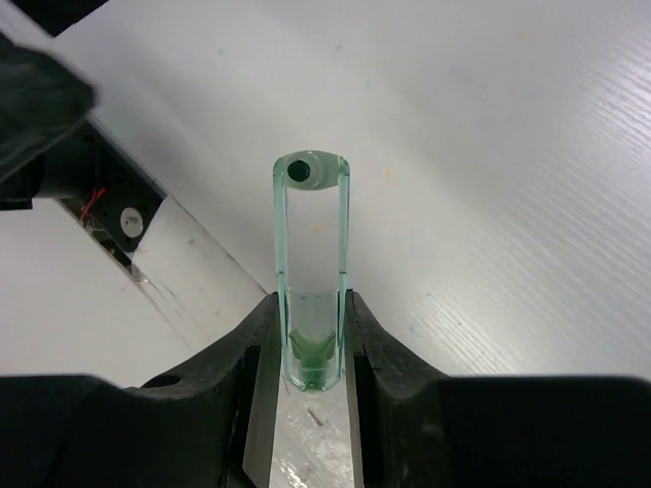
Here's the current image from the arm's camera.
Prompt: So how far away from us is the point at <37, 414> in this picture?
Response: I'd say 0.03 m.

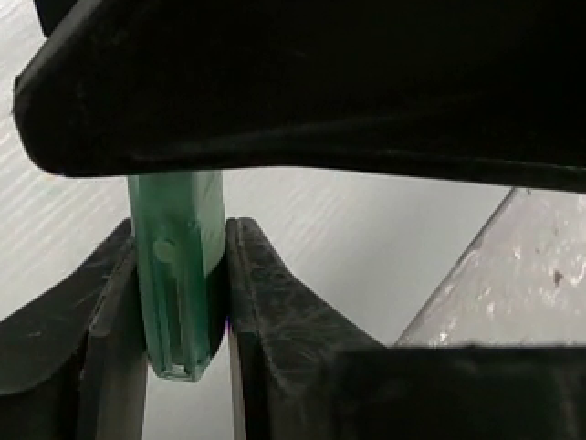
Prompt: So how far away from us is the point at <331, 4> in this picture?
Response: I'd say 0.07 m.

